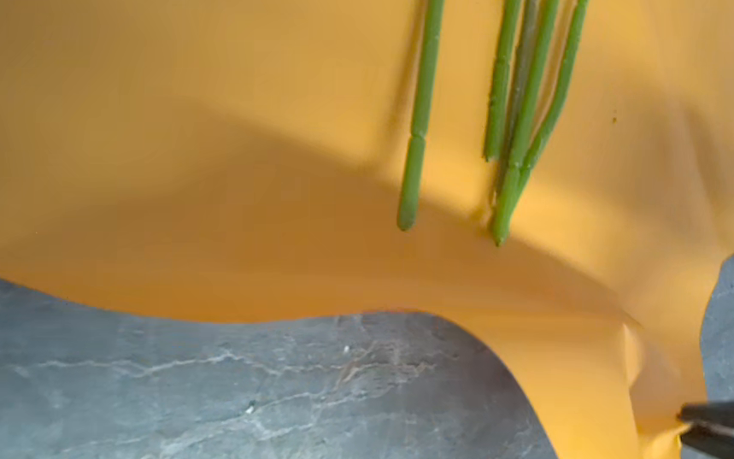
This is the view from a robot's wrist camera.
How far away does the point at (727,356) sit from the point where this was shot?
The depth is 38.3 centimeters.
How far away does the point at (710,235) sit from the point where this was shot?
The depth is 34.7 centimeters.
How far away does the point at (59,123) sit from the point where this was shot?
The depth is 16.1 centimeters.
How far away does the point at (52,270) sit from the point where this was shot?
The depth is 16.3 centimeters.
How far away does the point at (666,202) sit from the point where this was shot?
The depth is 31.1 centimeters.
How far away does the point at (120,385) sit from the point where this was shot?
The depth is 17.3 centimeters.
